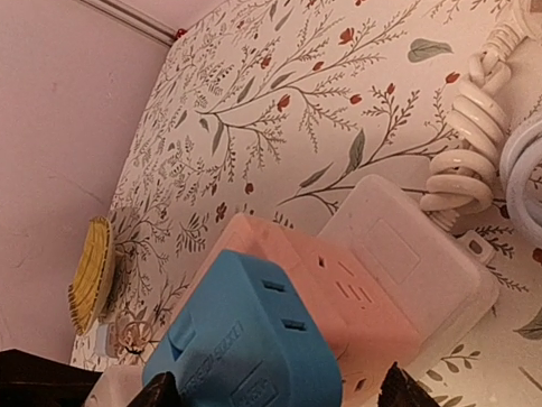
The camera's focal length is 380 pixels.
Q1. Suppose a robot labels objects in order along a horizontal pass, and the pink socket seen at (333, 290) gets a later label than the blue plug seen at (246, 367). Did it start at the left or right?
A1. left

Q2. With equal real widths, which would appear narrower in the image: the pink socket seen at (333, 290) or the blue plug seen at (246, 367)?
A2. the pink socket

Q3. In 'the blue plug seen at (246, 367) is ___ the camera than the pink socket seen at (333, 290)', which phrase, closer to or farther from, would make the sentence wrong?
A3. farther from

